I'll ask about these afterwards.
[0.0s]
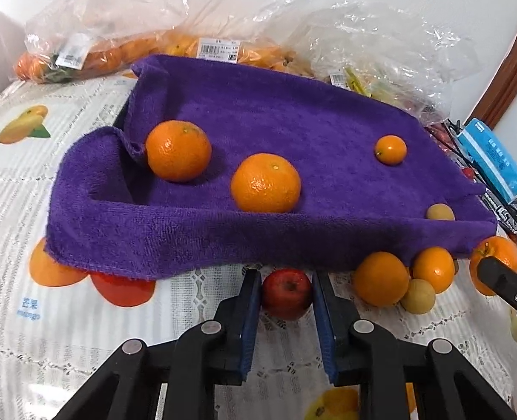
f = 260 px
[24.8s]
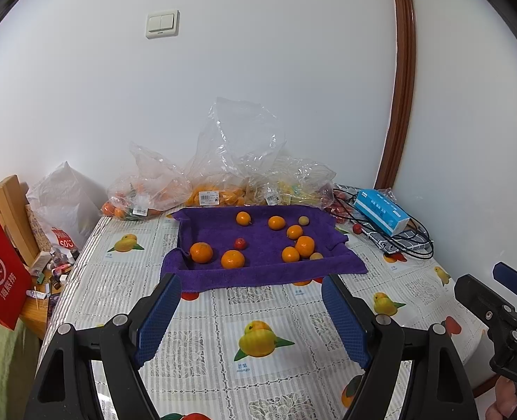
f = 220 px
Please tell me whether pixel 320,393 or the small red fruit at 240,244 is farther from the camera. small red fruit at 240,244
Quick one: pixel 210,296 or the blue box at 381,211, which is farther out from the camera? blue box at 381,211
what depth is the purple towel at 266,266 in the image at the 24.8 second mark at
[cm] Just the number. 34.6
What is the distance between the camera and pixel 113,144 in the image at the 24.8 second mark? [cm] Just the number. 51.5
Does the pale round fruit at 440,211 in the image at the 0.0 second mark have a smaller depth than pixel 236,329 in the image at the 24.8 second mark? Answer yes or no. yes
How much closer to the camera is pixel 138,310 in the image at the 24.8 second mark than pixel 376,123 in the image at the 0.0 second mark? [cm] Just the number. 23.1
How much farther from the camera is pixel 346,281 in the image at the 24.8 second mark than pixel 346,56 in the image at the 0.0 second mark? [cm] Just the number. 10.3
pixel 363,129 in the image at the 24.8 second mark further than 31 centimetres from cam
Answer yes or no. yes
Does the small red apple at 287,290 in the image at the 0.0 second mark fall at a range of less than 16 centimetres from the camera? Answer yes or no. yes
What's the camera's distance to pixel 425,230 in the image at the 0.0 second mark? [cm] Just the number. 14.9
